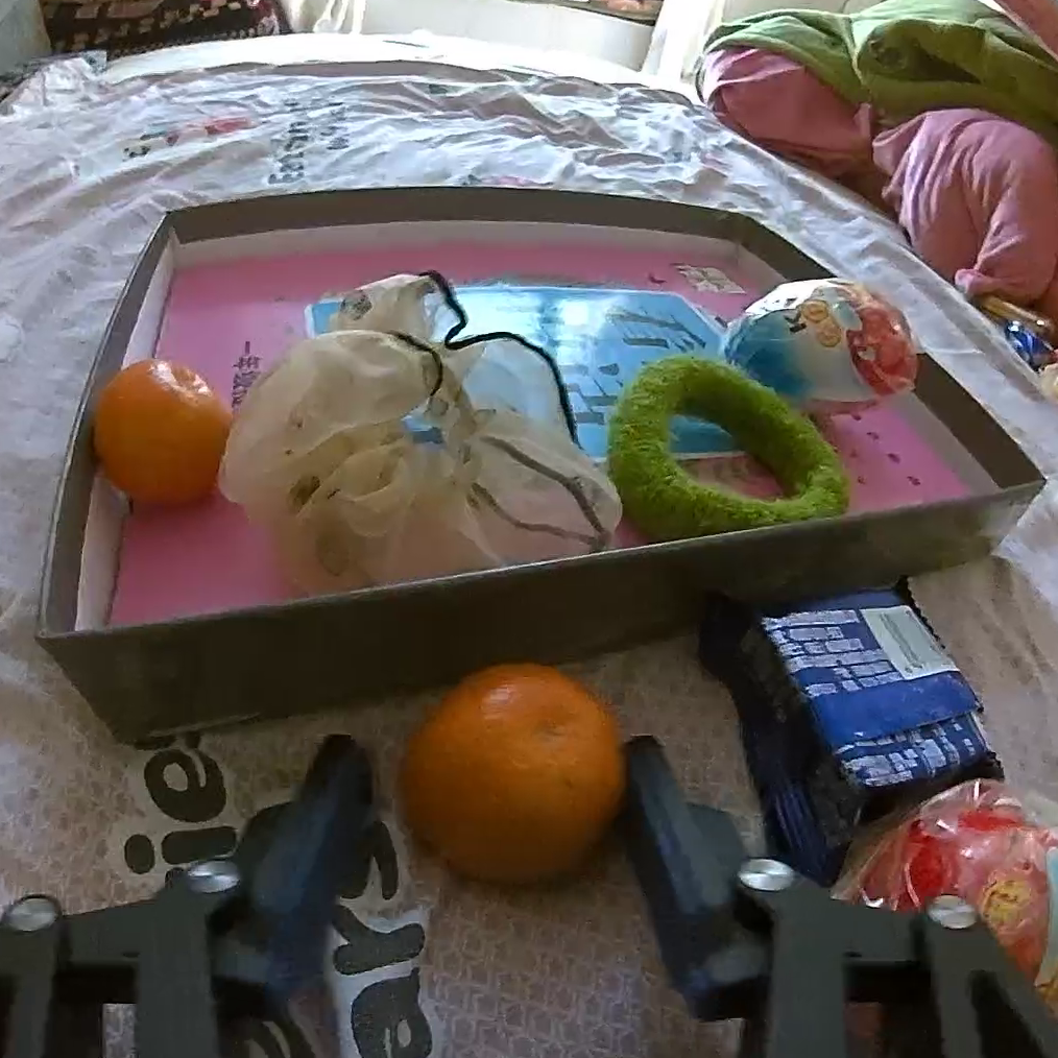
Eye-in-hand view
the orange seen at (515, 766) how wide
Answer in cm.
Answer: About 3.6 cm
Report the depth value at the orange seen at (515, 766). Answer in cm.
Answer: About 9.9 cm
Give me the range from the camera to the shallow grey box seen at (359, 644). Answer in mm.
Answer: About 114 mm
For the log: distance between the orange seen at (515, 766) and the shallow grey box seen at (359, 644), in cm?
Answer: About 3.6 cm
